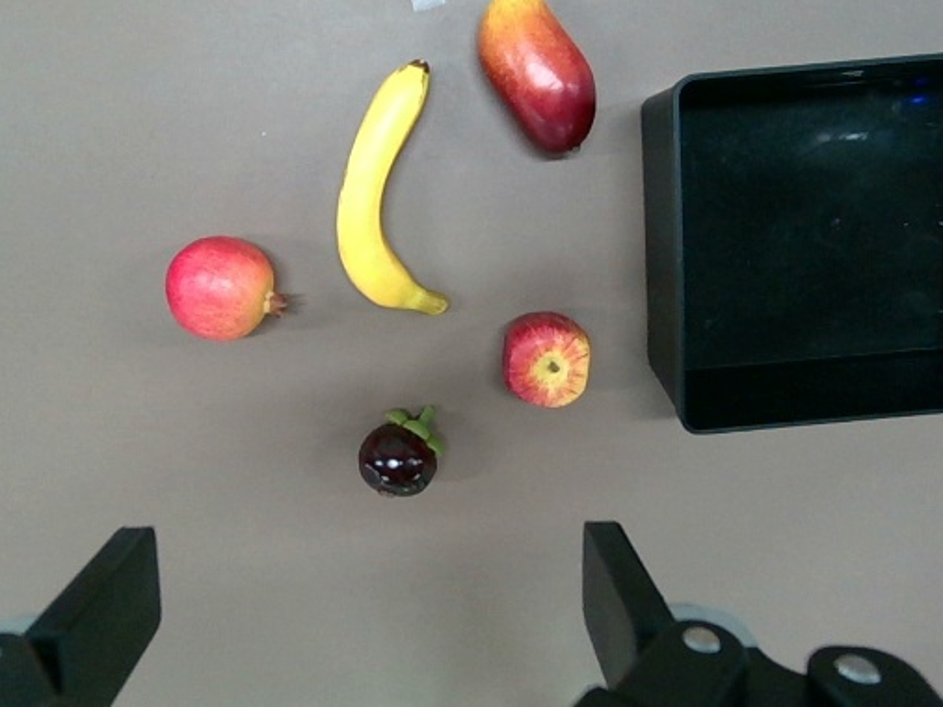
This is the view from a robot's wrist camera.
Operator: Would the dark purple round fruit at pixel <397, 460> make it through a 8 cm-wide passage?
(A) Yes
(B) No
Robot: A
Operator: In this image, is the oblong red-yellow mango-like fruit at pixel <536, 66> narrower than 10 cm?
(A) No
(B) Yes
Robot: B
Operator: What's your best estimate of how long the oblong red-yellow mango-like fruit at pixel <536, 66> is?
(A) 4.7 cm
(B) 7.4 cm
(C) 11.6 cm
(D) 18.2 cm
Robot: C
